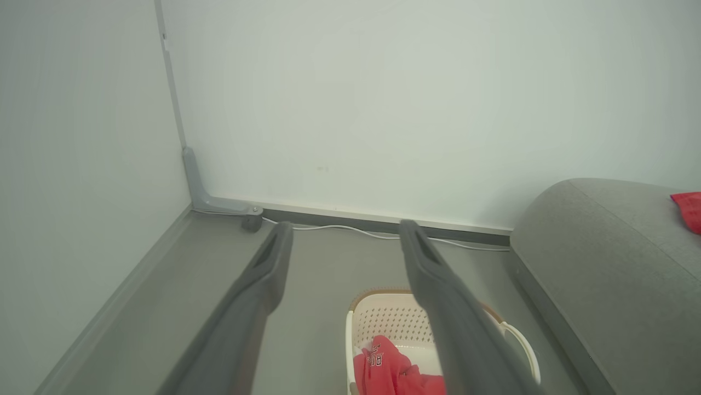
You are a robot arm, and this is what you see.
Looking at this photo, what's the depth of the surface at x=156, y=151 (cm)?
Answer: The depth is 61.6 cm.
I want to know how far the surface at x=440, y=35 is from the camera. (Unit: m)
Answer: 0.603 m, roughly.
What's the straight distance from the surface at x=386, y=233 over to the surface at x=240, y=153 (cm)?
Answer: Close to 52.4 cm.
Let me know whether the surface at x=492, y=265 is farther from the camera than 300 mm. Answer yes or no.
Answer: yes
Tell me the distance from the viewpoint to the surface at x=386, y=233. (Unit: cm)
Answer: The depth is 91.4 cm.
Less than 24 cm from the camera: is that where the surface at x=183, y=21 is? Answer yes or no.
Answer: no
